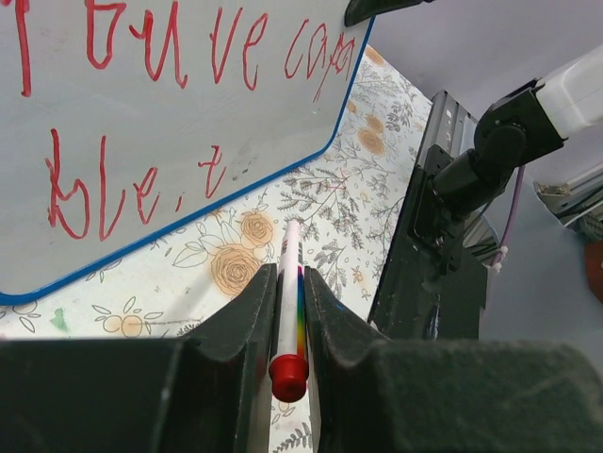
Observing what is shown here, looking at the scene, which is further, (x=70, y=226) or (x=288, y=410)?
(x=288, y=410)

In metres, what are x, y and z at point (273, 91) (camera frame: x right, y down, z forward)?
(-0.014, -0.092, 0.244)

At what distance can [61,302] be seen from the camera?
0.191 m

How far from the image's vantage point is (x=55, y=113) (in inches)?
5.49

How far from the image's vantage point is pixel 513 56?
57.7 centimetres

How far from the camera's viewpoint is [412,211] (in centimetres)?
41.3

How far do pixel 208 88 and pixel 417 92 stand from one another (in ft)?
1.610

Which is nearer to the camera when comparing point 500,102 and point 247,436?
point 247,436

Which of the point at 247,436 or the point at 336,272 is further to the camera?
the point at 336,272

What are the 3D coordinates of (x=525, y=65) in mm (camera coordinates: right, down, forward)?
(368, -261, 580)

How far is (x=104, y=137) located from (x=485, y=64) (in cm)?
63.6

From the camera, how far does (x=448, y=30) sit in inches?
23.13

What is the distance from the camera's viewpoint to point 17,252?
6.32 inches

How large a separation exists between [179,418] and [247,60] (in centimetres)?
20.7

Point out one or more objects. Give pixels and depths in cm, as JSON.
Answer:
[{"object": "white red-tipped marker", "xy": [289, 302], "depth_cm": 11.7}]

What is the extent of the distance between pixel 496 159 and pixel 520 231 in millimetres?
223

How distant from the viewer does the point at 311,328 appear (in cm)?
8.5

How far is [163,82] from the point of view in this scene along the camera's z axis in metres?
0.171
